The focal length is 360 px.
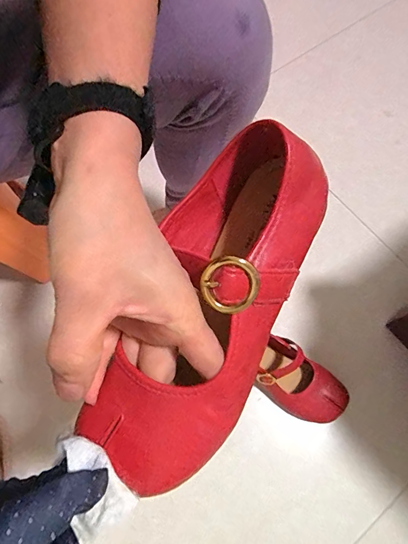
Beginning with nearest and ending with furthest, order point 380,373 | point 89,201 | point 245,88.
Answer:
point 89,201 < point 245,88 < point 380,373

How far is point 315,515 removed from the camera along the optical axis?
60.0cm

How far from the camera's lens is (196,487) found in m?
0.598

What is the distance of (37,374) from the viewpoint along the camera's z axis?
67.0 cm

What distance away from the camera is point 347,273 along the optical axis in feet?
2.563

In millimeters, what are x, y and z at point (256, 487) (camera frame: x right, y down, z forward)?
(87, 358, 605)

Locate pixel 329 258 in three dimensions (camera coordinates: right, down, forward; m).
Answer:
(0.274, -0.030, 0.794)

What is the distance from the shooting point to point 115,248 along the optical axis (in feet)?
0.535

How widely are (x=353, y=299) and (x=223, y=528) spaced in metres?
0.481

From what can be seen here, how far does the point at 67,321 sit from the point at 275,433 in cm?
57.7

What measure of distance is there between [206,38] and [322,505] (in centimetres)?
68.5

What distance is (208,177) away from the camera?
241mm

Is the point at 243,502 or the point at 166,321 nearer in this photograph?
the point at 166,321

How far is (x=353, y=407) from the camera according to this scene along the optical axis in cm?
71.3

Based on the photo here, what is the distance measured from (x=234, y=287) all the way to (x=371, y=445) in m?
0.642

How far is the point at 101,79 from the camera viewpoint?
0.194 metres

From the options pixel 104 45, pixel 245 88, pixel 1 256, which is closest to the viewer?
pixel 104 45

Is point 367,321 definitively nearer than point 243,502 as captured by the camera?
No

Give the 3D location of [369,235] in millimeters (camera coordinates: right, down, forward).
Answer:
(363, -79, 800)

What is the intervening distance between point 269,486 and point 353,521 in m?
0.149

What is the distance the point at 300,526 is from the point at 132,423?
535 millimetres

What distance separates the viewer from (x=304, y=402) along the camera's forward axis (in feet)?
2.046

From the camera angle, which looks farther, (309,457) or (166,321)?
(309,457)
